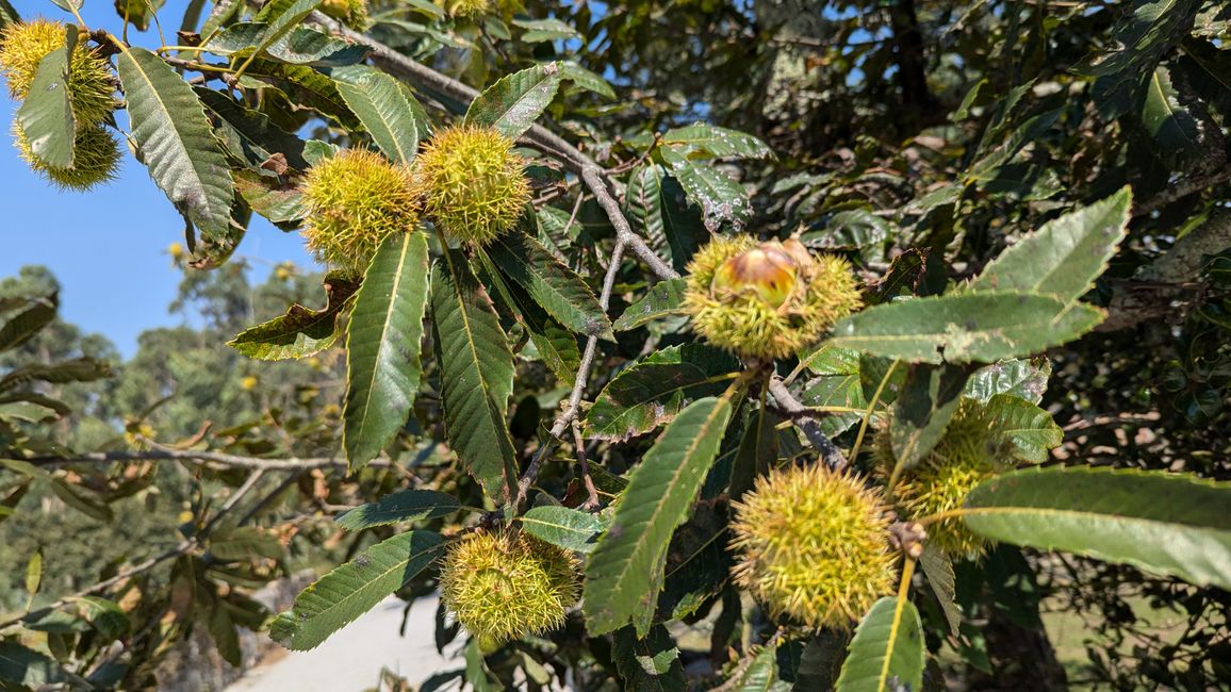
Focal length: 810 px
(1) point x=512, y=267 further from lens than the elongated leaf at x=965, y=328
(Y/N)
Solution: Y
(2) Find the distance between the small green fruit at x=766, y=296 and the camera. Use meters.
Solution: about 0.309 metres
(3) hey which is further back, point x=211, y=177 or point x=825, y=519
Solution: point x=211, y=177
(4) Depth of point x=1000, y=312 from the viewer (meters)?
Solution: about 0.278 metres
(5) What's the as-the-crow-flies distance from the small green fruit at x=766, y=296 to the elongated leaf at x=965, y=328 (meters)?
Solution: about 0.071 metres
